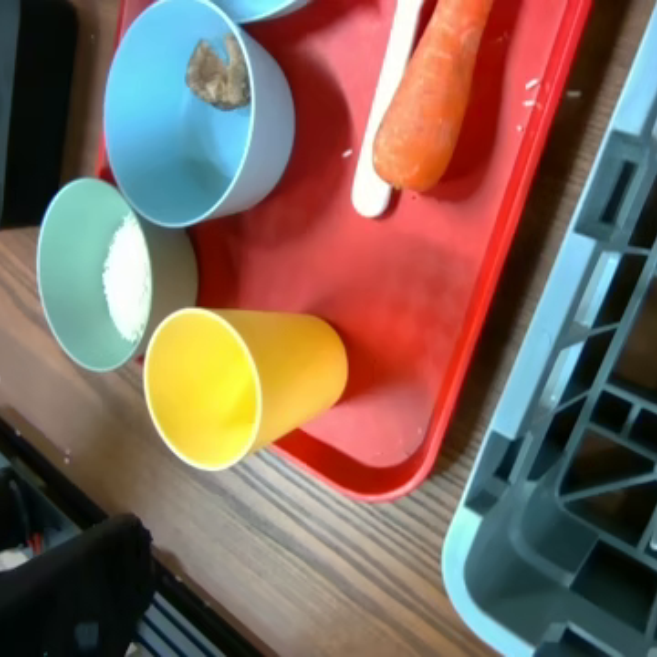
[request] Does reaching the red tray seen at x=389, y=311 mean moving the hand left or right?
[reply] Left, as far as I can tell.
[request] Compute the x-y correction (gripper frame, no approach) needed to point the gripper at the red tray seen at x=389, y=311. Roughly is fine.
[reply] It's 2cm to the left and 5cm down in the gripper's frame.
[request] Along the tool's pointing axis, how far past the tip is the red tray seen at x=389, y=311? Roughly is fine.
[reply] Estimated 22cm.
